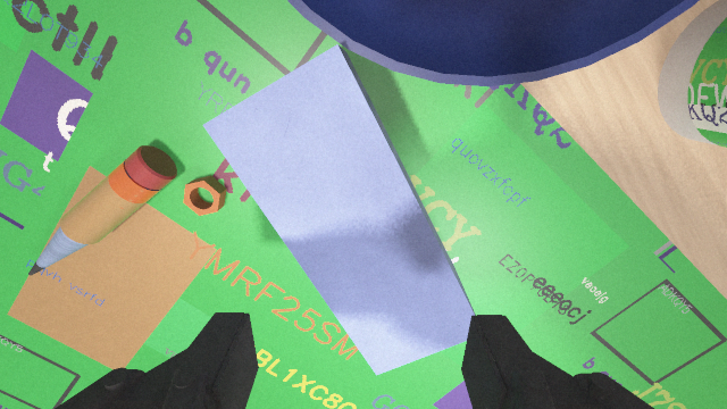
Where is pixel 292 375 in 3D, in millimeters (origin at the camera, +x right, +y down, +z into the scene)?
(-44, 107, 210)

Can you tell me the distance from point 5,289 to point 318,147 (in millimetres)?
213

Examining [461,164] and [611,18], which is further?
[461,164]

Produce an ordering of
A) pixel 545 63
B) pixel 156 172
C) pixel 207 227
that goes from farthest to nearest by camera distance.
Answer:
pixel 207 227 > pixel 156 172 > pixel 545 63

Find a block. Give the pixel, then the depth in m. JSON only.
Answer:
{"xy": [347, 210], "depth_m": 0.117}

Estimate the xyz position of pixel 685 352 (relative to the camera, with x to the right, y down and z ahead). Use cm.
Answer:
(19.2, 8.8, 20.0)

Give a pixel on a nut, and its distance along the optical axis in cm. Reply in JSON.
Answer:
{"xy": [201, 203], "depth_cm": 16.4}

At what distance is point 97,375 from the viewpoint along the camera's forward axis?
8.35 inches

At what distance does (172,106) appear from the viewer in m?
0.15

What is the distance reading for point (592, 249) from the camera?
0.17 m

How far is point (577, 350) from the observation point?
7.89 inches

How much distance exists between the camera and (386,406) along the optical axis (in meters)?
0.22

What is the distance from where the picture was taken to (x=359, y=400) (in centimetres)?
21.8

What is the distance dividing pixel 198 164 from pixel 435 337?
0.13 m

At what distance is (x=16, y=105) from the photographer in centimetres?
15.1

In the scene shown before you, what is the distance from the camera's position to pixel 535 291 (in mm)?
185

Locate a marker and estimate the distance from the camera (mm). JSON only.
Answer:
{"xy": [109, 203], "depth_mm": 148}

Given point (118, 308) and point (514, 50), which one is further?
point (118, 308)

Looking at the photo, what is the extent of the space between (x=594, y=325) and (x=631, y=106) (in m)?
0.12

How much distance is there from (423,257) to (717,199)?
159 mm
